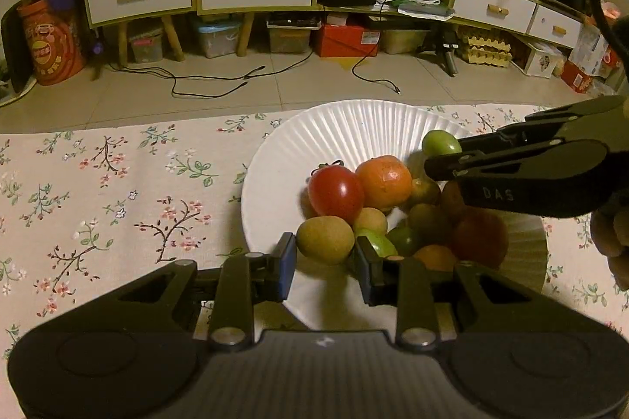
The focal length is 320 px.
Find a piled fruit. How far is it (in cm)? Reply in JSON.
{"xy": [441, 232], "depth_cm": 19.5}
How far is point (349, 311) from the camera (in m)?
0.15
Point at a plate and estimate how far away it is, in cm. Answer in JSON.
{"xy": [356, 131], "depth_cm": 25.7}
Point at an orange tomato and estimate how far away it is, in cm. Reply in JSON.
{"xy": [385, 177], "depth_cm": 20.8}
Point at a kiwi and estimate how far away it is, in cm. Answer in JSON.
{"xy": [323, 238], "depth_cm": 14.5}
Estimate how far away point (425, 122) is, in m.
0.27
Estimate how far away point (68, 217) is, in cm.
19.2
